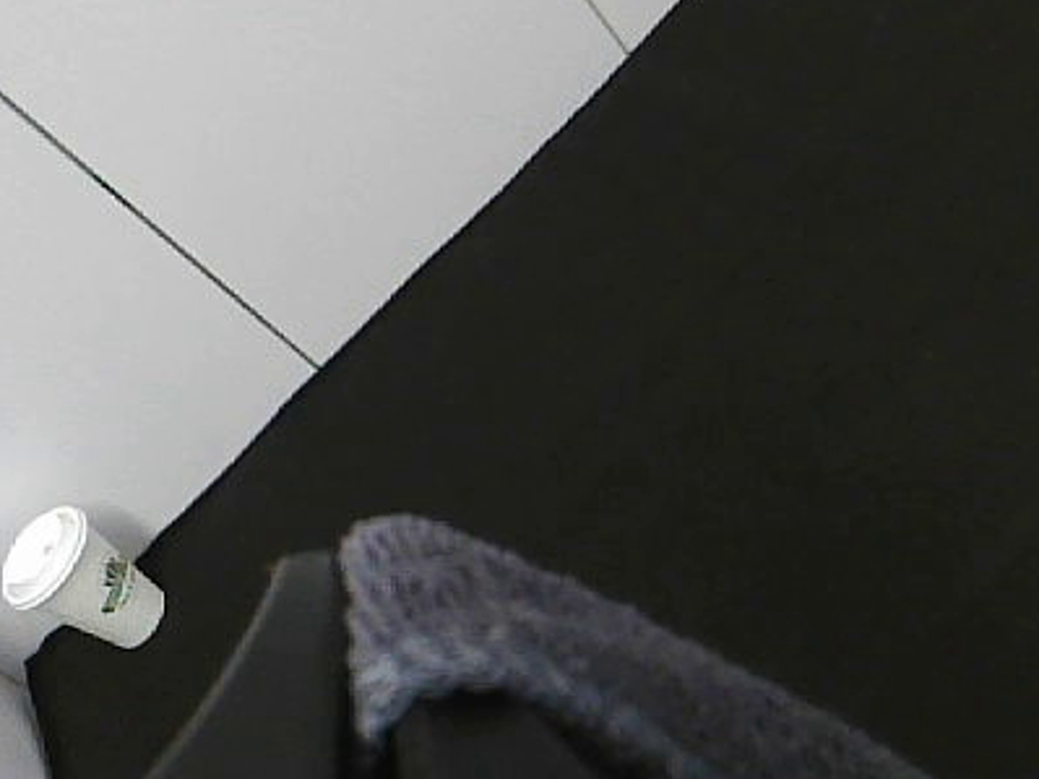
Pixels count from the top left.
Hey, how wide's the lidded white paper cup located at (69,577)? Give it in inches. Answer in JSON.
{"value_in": 3.1}

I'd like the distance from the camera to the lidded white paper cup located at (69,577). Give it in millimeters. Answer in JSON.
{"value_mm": 1045}

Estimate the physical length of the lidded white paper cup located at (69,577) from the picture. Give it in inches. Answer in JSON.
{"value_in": 5.6}

